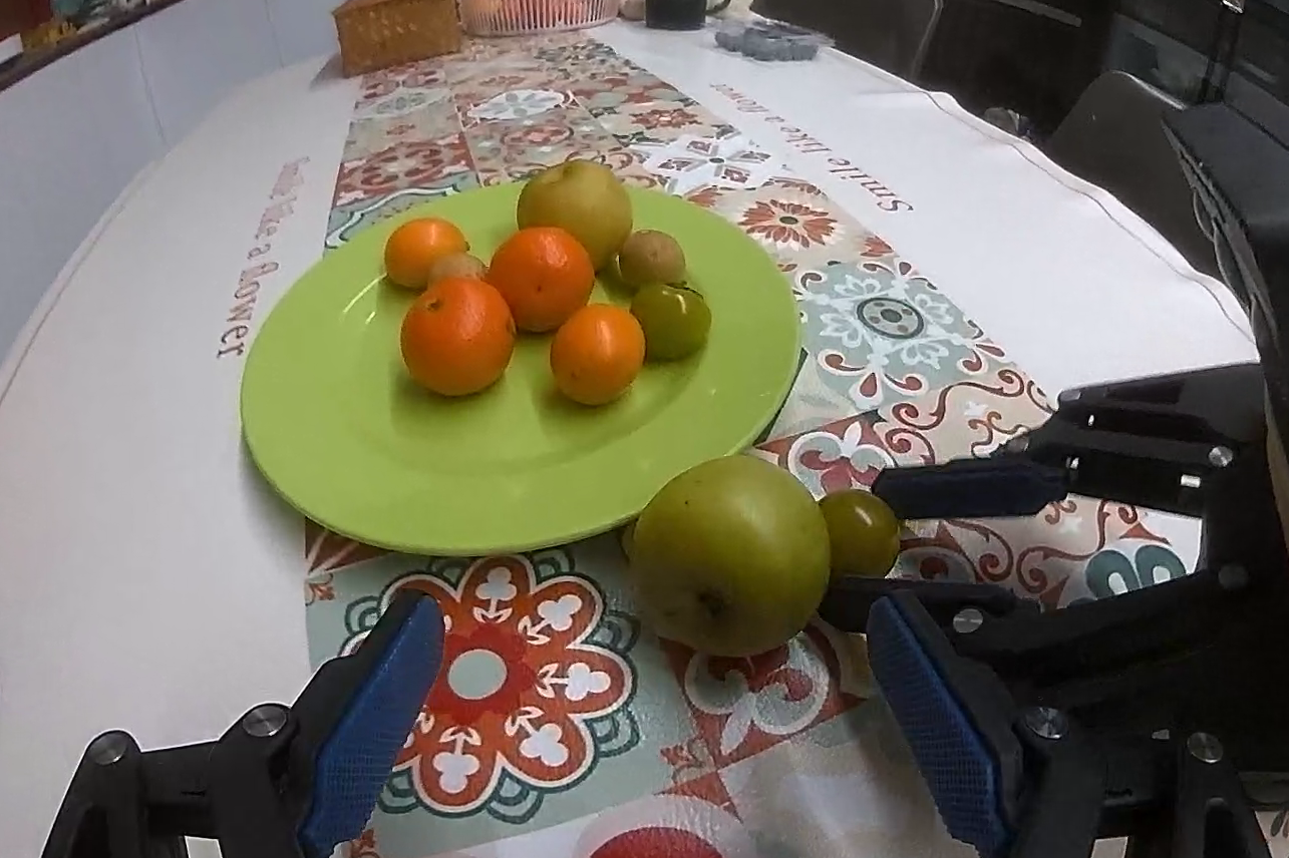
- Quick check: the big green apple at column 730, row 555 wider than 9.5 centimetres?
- No
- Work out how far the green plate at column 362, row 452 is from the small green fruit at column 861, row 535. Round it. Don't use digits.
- Sixteen centimetres
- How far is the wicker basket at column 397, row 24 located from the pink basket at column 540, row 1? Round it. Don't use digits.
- Nineteen centimetres
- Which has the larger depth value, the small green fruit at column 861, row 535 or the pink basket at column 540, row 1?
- The pink basket
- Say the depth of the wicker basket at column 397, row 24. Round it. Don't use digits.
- Fifty-nine centimetres
